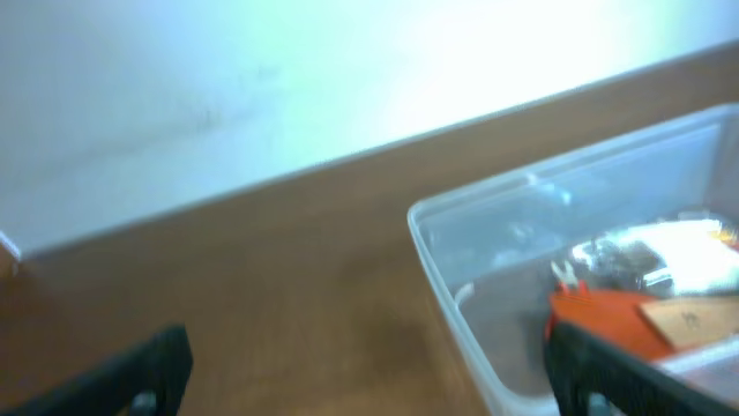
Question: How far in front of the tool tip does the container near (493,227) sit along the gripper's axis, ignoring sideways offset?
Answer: roughly 22.8 centimeters

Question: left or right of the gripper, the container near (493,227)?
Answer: right

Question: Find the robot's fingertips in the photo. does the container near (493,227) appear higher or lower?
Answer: higher

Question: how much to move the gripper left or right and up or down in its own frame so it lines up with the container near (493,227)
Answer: 11.2 centimeters to the right, then 9.2 centimeters down

